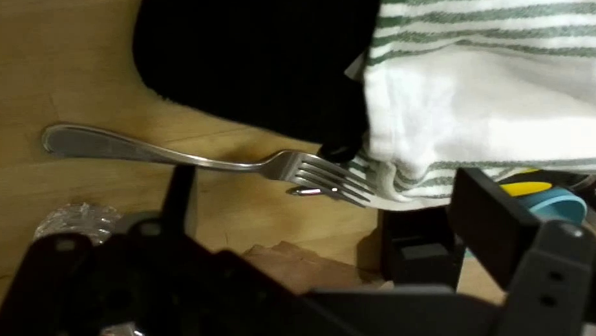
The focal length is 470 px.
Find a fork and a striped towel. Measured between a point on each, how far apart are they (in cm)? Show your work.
Fork: at (72, 140), depth ≈ 27.1 cm
Striped towel: at (503, 59), depth ≈ 27.7 cm
Difference across the image ≈ 25.4 cm
Depth difference = 27.7 - 27.1 = 0.6 cm
Distance = sqrt(difference across the image^2 + depth difference^2) = sqrt(25.4^2 + 0.6^2) = 25.4 cm
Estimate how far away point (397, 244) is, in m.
0.349
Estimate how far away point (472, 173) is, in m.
0.149
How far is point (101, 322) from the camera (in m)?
0.115
